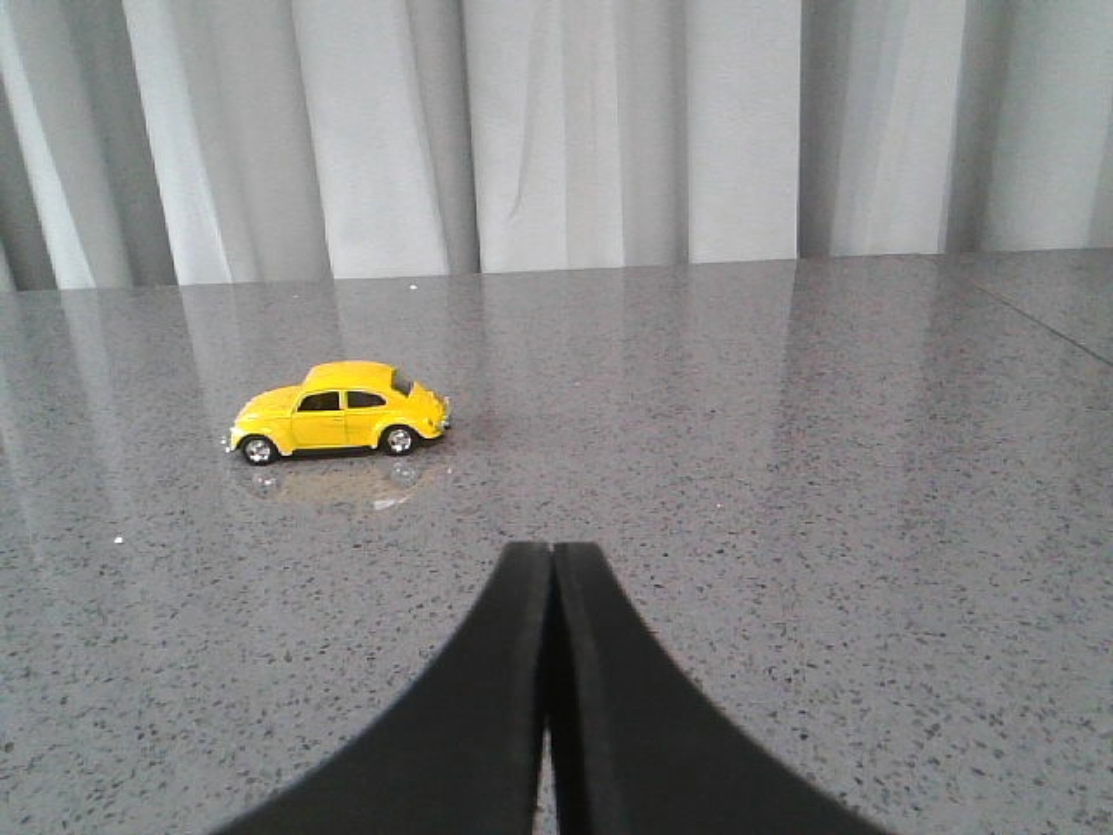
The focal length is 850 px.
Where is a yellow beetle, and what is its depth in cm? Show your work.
Location: (350, 404)
Endpoints: (236, 418), (448, 402)
Size in the image = √((448 - 236)² + (418 - 402)²) = 213 px
Actual size ≈ 10.4 cm
Distance from the camera = focal length · actual size / size in the image = 850 · 10.4 / 213 = 41.5 cm
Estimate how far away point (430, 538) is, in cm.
35.8
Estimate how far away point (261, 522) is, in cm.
37.5
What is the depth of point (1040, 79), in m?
0.687
